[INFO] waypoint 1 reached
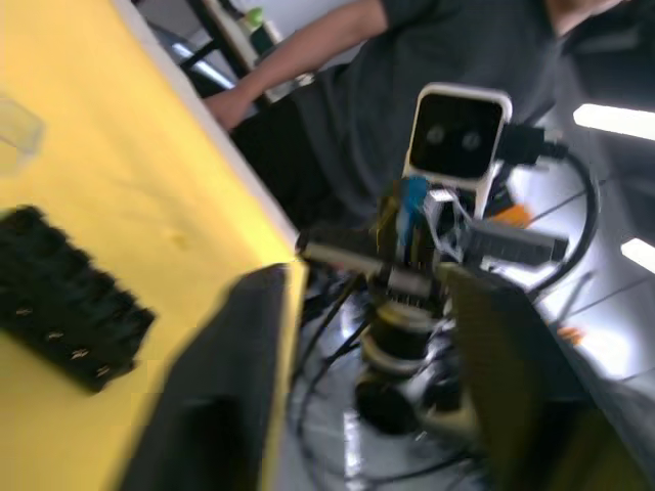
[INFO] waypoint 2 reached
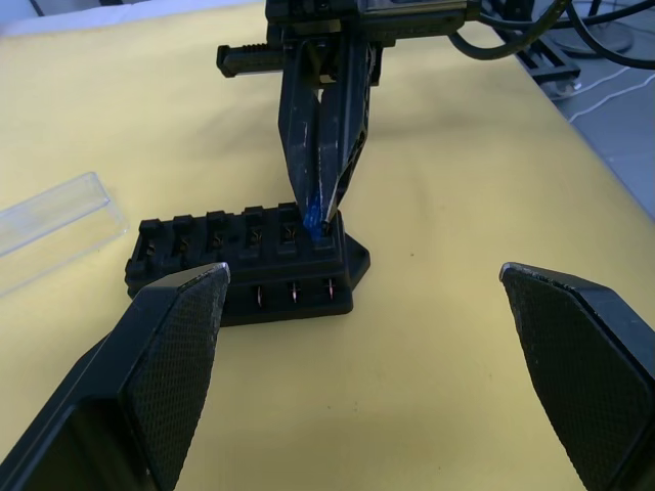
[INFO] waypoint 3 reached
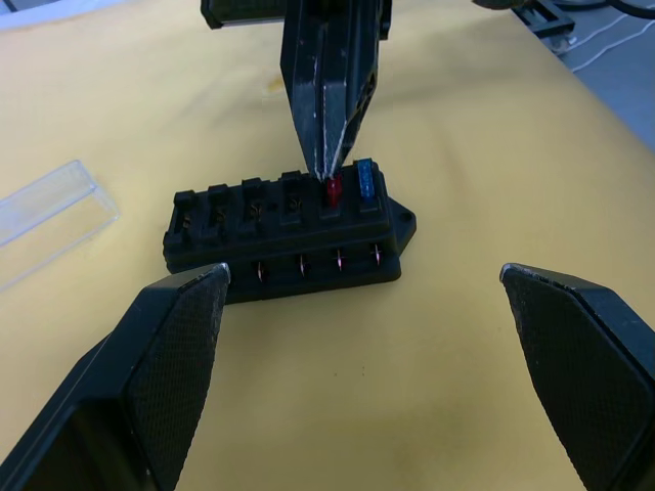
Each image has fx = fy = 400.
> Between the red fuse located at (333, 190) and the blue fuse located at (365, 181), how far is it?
approximately 0.012 m
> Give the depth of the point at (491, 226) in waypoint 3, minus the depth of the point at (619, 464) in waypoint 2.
0.104 m
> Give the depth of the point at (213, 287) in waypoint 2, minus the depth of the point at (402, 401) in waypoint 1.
-0.221 m
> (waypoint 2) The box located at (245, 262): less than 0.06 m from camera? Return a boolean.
false
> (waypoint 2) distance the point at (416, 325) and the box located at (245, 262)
approximately 0.070 m
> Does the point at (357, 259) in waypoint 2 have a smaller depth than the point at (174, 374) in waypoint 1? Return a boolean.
false
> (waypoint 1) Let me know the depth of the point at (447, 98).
approximately 0.200 m
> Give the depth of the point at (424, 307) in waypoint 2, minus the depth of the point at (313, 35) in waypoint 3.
0.032 m
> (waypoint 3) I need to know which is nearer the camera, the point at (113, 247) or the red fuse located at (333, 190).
the red fuse located at (333, 190)
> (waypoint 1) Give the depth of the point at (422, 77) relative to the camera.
approximately 0.850 m
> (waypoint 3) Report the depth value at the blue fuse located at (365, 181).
approximately 0.146 m
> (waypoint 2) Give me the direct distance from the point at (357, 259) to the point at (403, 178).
approximately 0.066 m
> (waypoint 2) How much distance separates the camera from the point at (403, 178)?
approximately 0.215 m
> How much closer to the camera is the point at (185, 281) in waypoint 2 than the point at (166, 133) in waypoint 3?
0.171 m
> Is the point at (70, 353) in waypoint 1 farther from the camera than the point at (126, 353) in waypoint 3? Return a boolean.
true
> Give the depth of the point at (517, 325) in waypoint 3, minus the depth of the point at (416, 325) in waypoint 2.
-0.061 m
